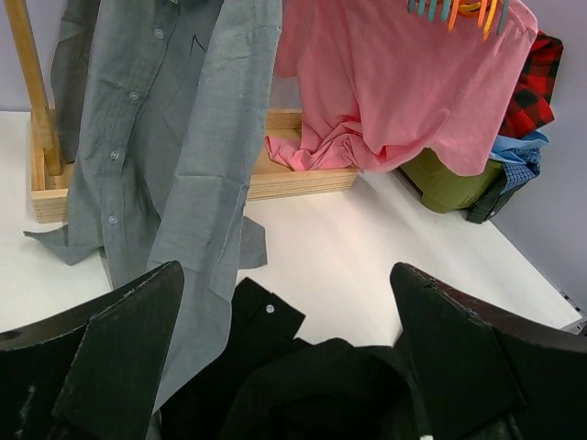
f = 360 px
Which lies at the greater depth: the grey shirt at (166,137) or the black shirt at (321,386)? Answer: The grey shirt
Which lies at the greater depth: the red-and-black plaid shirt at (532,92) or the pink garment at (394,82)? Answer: The red-and-black plaid shirt
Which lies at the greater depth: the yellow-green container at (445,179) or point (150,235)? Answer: The yellow-green container at (445,179)
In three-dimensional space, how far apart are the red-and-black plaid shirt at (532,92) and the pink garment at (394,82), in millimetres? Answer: 326 mm
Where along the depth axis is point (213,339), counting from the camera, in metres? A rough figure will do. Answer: 0.35 m
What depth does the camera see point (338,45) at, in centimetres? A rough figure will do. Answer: 65 cm
